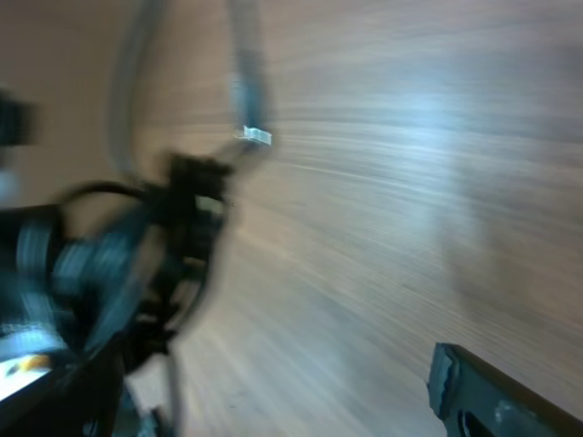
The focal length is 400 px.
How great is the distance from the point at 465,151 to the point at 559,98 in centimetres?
5.7

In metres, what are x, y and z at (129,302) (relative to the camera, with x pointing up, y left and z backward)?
(-0.032, 0.062, -0.148)

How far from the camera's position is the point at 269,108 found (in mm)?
446

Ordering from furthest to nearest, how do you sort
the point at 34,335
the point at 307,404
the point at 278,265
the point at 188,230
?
the point at 278,265
the point at 307,404
the point at 188,230
the point at 34,335

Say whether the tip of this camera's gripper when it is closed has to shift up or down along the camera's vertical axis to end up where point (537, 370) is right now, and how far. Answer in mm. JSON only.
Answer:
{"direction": "down", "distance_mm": 49}

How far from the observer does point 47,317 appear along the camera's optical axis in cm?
13.7

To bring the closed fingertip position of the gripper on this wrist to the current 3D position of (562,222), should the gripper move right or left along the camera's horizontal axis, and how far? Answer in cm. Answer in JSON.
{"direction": "right", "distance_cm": 14.8}

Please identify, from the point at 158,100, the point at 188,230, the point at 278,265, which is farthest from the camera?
the point at 158,100

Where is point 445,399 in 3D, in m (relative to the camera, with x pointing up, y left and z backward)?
(-0.042, -0.035, -0.091)

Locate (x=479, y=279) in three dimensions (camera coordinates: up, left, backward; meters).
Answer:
(-0.038, -0.116, -0.245)

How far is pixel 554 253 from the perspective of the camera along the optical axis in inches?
8.44

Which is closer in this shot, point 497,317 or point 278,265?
point 497,317

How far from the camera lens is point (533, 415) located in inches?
2.44

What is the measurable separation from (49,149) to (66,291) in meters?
0.804

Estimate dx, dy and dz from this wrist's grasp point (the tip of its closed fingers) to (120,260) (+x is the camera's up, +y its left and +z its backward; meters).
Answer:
(0.019, 0.063, -0.054)

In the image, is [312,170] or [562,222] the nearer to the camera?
[562,222]

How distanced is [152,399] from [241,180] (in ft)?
1.476

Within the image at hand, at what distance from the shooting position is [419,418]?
0.890ft

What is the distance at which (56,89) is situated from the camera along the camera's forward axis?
79.5 cm

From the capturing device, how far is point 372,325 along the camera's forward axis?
0.309 metres

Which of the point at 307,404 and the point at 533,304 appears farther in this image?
the point at 307,404

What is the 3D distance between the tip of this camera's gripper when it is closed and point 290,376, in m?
0.313

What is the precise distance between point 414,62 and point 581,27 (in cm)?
10.5

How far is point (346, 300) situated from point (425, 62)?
7.65 inches

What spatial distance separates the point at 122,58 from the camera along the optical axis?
85.6 centimetres

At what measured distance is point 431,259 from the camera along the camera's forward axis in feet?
0.894

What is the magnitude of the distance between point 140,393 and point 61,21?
75.2 centimetres
